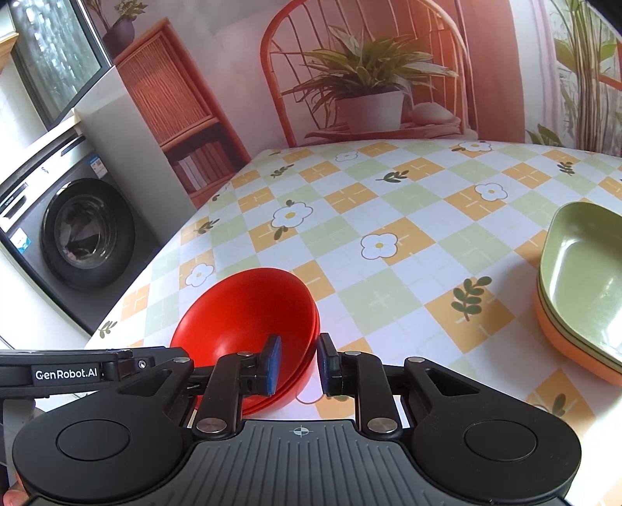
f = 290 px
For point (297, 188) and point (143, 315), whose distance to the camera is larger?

point (297, 188)

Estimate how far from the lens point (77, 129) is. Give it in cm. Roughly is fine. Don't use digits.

ninety-nine centimetres

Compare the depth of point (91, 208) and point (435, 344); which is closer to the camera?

point (435, 344)

